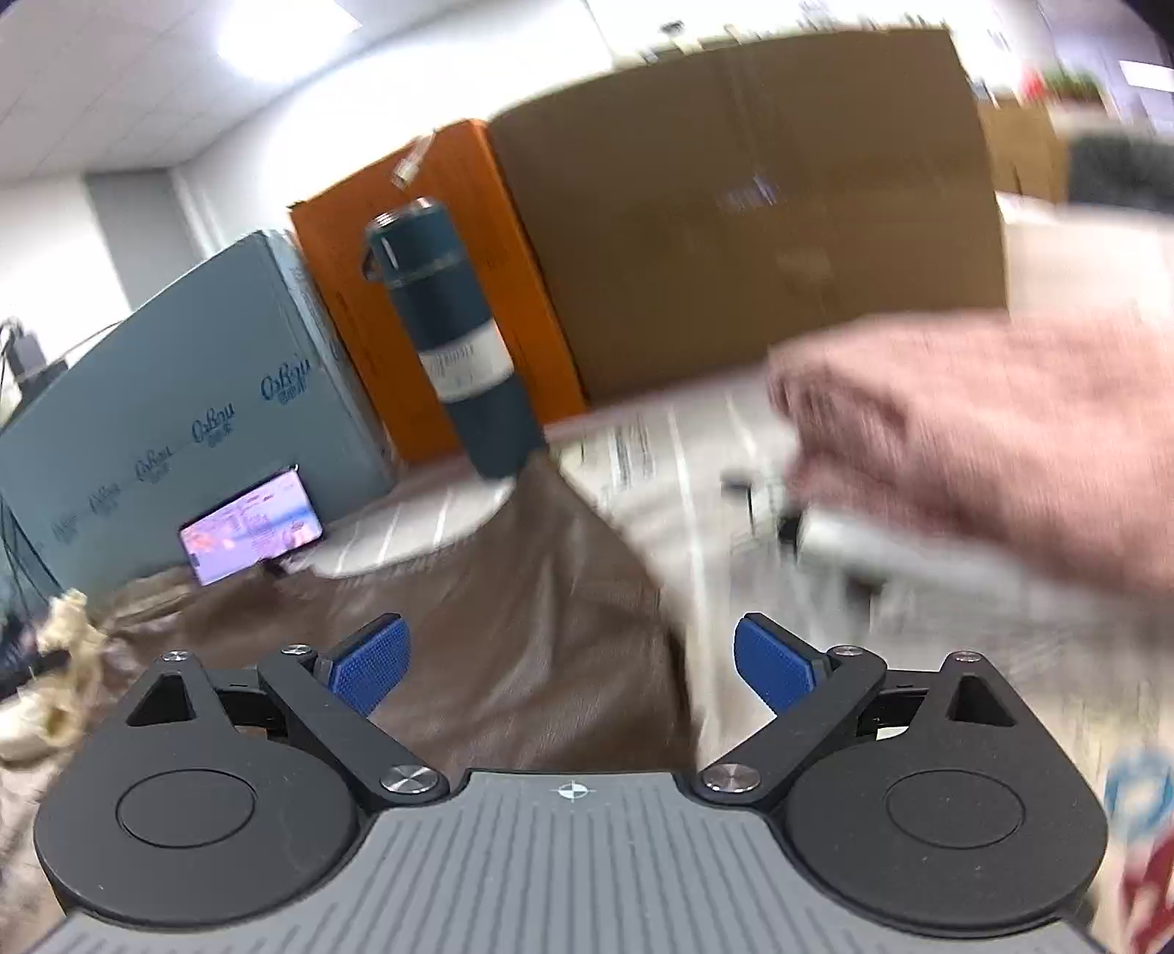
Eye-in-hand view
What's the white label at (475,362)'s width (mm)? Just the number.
60
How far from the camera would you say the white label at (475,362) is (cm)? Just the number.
38.3
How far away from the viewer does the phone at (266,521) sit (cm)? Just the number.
44.5
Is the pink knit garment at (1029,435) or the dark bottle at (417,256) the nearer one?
pink knit garment
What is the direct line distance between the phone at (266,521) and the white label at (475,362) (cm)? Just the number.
24.7
